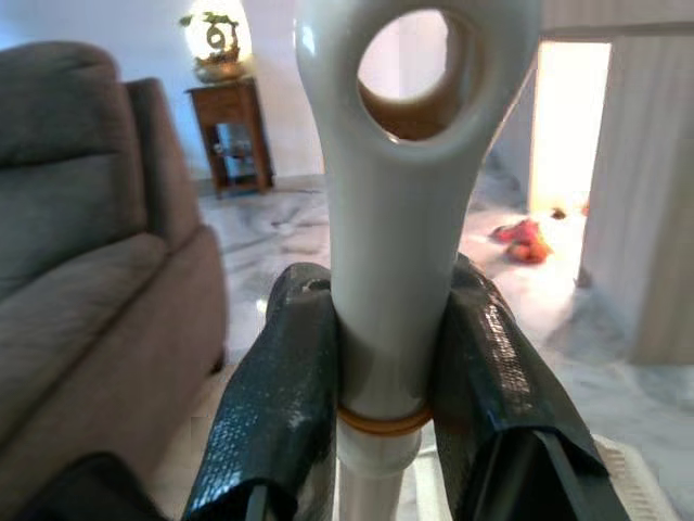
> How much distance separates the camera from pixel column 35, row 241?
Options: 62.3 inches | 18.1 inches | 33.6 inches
33.6 inches
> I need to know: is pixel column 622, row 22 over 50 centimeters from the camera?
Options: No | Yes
Yes
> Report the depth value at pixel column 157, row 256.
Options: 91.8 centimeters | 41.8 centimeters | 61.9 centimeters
91.8 centimeters
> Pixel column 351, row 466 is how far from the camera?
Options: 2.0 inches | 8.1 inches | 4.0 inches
4.0 inches
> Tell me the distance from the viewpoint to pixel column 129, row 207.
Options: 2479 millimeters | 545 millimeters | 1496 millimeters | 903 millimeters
903 millimeters
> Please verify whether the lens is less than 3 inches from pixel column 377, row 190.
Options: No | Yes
Yes
